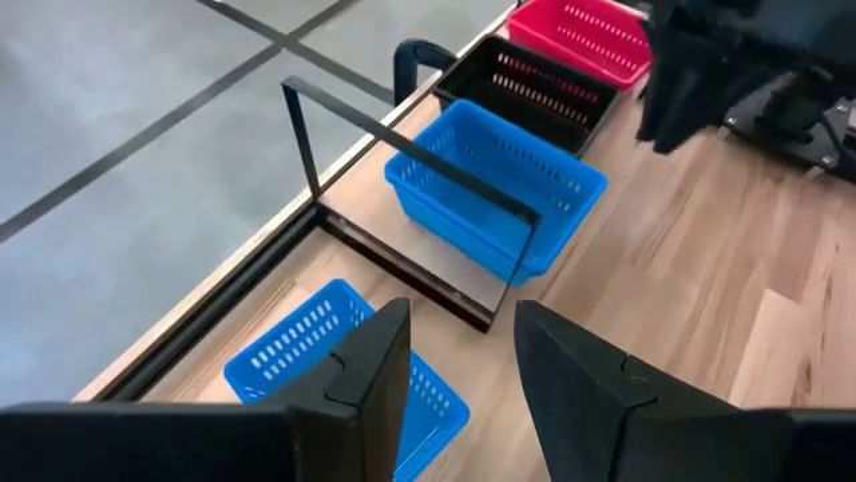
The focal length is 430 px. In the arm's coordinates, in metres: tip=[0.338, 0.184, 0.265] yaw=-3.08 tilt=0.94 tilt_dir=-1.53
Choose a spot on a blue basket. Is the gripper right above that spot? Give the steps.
Blue basket: at (298, 342)
Where the gripper would land: (440, 454)
Offset right in the picture ~ -0.119 m
Offset up in the picture ~ 0.090 m
Picture right, in the arm's axes = (cos(yaw), sin(yaw)) = (cos(-3.08), sin(-3.08)) = (-0.998, -0.062)
Picture up, in the arm's axes = (-sin(yaw), cos(yaw)) = (0.062, -0.998)
Move = offset right * picture right + offset up * picture up = -0.119 * (-0.998, -0.062) + 0.090 * (0.062, -0.998) = (0.124, -0.082) m
New position = tip + move = (0.338, 0.184) + (0.124, -0.082) = (0.462, 0.102) m
Length of the move = sqrt(0.124**2 + (-0.082)**2) = 0.149 m
Lined up (within 0.02 m)? 0.149 >= 0.02, so no
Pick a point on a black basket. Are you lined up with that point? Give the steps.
Black basket: at (532, 91)
Where the gripper would land: (440, 454)
Offset right in the picture ~ 0.106 m
Offset up in the picture ~ 0.362 m
Picture right, in the arm's axes = (cos(yaw), sin(yaw)) = (cos(-3.08), sin(-3.08)) = (-0.998, -0.062)
Picture up, in the arm's axes = (-sin(yaw), cos(yaw)) = (0.062, -0.998)
Move = offset right * picture right + offset up * picture up = 0.106 * (-0.998, -0.062) + 0.362 * (0.062, -0.998) = (-0.083, -0.368) m
New position = tip + move = (0.338, 0.184) + (-0.083, -0.368) = (0.255, -0.184) m
Length of the move = sqrt((-0.083)**2 + (-0.368)**2) = 0.377 m
Lined up (within 0.02 m)? 0.377 >= 0.02, so no
